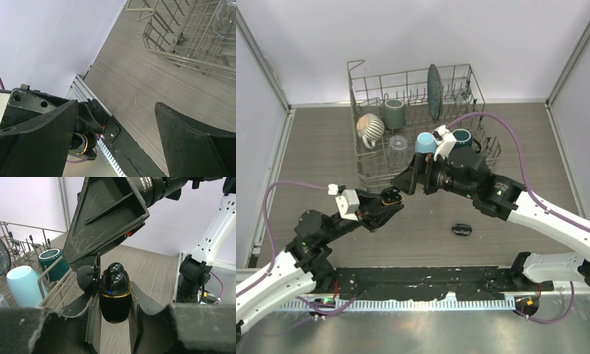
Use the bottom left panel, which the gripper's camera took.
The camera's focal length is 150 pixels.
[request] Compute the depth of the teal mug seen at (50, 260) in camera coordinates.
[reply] about 456 millimeters
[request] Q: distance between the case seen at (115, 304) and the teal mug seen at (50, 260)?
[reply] about 416 millimeters
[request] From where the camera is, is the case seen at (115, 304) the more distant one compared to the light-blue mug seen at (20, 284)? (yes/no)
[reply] no
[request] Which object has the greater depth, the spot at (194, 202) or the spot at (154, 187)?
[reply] the spot at (194, 202)
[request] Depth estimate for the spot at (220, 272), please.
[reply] about 657 millimeters
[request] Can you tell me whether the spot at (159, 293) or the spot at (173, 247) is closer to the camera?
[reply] the spot at (159, 293)
